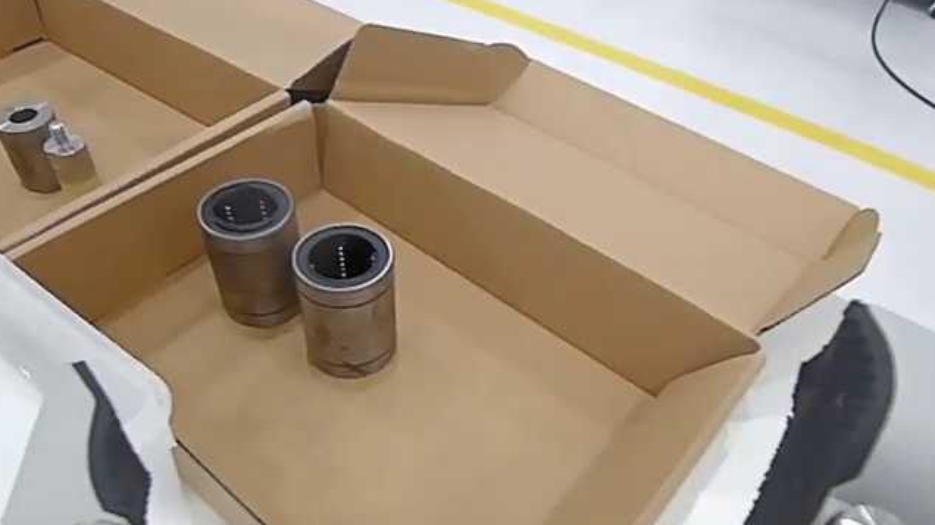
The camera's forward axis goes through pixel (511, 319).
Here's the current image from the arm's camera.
Operator: Relative to the camera, what is the 3D location of the dark bearing cylinder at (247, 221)? Give three values in cm along the axes x right, y down, z forward.
Robot: (-14.3, -5.8, 40.1)
